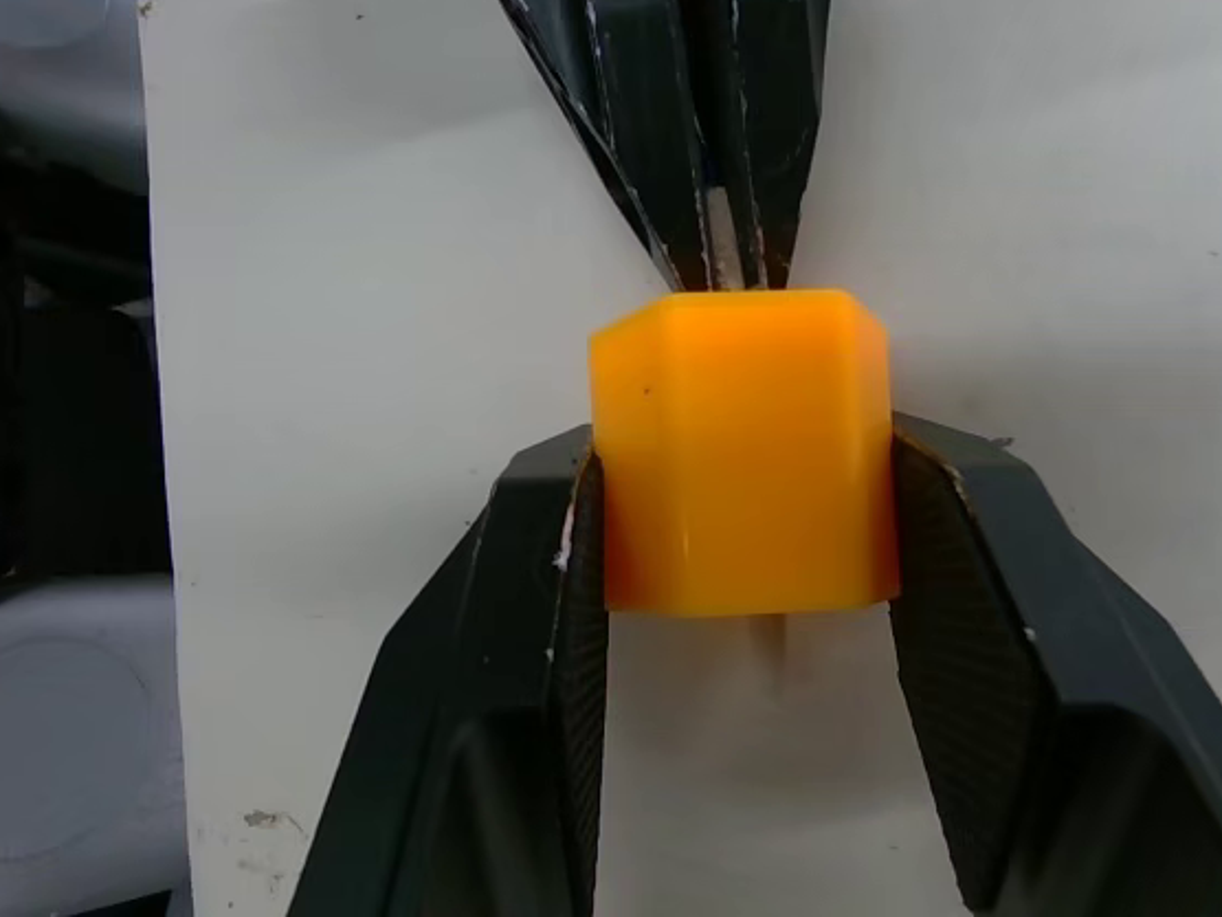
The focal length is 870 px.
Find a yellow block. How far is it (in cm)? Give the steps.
Location: (741, 401)
Endpoints: (736, 293), (749, 612)
Size in the image = √((749 - 736)² + (612 - 293)²) = 319 px
True size ≈ 2.9 cm
Distance from the camera = focal length × true size / size in the image = 870 × 2.9 / 319 = 7.9 cm
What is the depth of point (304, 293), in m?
0.11
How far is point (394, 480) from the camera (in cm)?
10.7
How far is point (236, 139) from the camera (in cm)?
11.8
